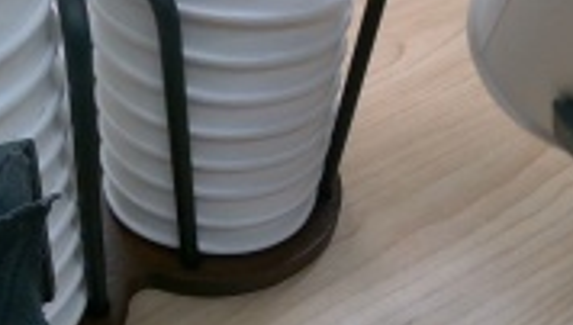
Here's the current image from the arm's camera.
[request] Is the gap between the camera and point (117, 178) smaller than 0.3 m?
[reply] Yes.
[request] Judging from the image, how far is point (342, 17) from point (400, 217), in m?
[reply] It's about 0.112 m.
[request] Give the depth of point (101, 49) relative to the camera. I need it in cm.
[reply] It's roughly 22.5 cm from the lens.
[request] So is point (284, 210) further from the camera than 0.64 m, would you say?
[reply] No.
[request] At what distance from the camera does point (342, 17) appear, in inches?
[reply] 8.7 in.
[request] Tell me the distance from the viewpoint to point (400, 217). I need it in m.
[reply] 0.303 m, roughly.
